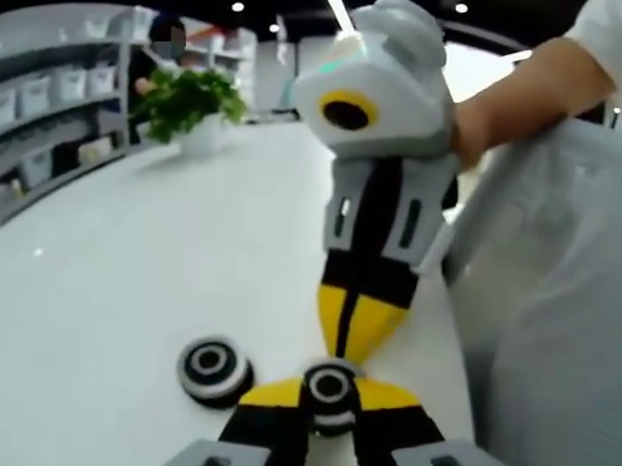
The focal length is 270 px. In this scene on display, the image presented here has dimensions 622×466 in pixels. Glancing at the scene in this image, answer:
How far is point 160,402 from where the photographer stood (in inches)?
4.57

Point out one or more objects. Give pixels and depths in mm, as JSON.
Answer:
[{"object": "wheel", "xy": [331, 388], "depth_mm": 116}]

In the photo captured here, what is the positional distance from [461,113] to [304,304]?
0.195 m

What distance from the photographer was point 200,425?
0.108 meters

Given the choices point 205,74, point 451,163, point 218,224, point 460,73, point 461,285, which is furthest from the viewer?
point 460,73

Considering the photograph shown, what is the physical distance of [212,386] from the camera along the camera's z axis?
11.4cm

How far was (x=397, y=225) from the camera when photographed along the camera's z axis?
13.3 cm

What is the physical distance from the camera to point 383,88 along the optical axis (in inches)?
3.88

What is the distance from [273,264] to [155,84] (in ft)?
2.551

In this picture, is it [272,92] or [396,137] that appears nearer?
[396,137]

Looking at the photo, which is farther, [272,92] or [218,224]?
[272,92]

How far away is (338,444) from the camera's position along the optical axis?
0.335ft

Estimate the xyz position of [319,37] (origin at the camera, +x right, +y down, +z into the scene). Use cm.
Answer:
(11.7, -382.4, 416.5)

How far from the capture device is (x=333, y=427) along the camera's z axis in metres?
0.099

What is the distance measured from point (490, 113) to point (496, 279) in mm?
150

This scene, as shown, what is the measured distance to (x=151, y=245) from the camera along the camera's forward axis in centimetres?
28.0

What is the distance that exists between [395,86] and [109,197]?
2.031ft

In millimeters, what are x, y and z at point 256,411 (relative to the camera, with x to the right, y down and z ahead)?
(-19, 59, 73)
